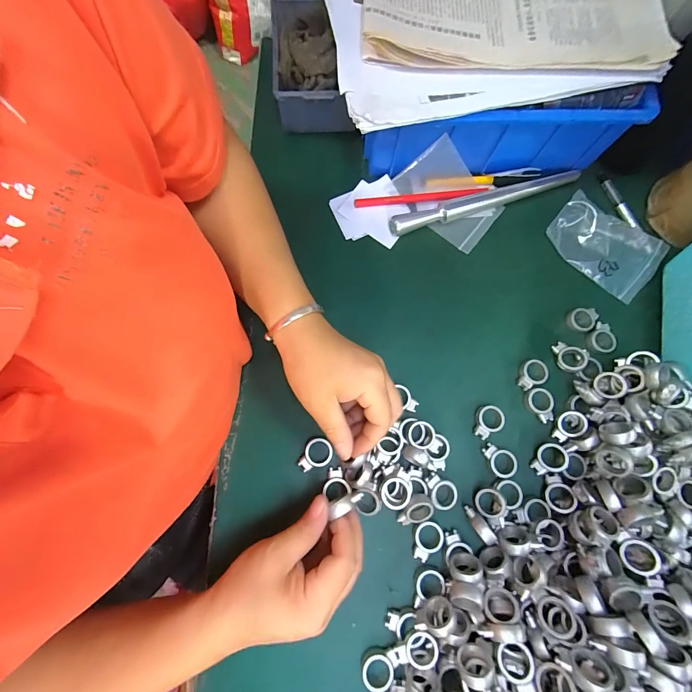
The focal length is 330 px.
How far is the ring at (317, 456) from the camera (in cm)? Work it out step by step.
Edge pixels: (298, 458), (332, 458)
Actual size ≈ 3.2 cm
Size in the image = 332 - 298 = 34 px
Depth = focal length × actual size / size in the image = 330 × 3.2 / 34 = 31.1 cm
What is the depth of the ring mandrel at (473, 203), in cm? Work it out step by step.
Edge pixels: (390, 228), (580, 174)
Actual size ≈ 22.7 cm
Size in the image = √((580 - 390)² + (228 - 174)²) = 198 px
Depth = focal length × actual size / size in the image = 330 × 22.7 / 198 = 37.8 cm
